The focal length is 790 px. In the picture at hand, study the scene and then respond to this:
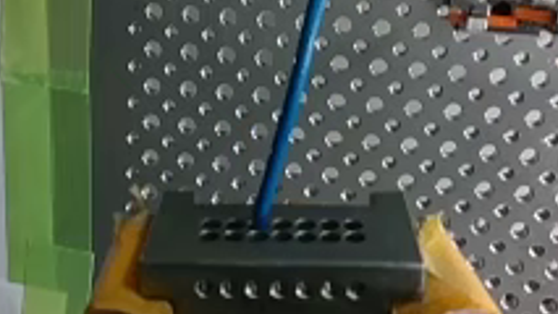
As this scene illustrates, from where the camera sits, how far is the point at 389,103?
1.342ft

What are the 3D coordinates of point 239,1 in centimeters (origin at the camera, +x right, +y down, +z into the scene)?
(-2.0, -8.1, 40.6)

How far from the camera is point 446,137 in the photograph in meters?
0.41

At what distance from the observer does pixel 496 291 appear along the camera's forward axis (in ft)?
1.40

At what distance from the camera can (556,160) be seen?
40.6cm

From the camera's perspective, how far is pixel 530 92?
1.308ft

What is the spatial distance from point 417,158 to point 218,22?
0.415 ft

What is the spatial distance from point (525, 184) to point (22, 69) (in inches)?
10.88

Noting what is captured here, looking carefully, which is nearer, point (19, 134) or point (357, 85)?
point (357, 85)

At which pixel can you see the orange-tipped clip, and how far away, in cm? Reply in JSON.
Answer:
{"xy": [506, 19], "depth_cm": 23.6}

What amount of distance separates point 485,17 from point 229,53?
20.1 cm

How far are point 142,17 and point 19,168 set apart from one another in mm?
114

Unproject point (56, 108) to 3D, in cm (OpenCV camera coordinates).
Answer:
(-12.3, -2.7, 43.3)

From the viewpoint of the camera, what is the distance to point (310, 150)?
0.42 m

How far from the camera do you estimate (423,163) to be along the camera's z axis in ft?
1.36

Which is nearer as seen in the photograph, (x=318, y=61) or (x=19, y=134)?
(x=318, y=61)

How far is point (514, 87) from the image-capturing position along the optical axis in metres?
0.40

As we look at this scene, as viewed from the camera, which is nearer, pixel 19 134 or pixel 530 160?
pixel 530 160
